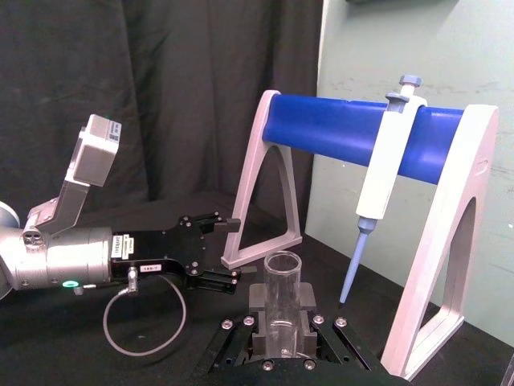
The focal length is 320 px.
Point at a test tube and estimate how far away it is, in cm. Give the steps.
Position in the image: (283, 264)
Opposite edges: (265, 304), (299, 304)
Size in the image = 299 - 265 = 34 px
True size ≈ 1.5 cm
Distance from the camera = focal length · true size / size in the image = 320 · 1.5 / 34 = 14.1 cm
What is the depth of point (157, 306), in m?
0.428
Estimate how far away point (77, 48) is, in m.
0.599
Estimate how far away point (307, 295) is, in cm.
14.8
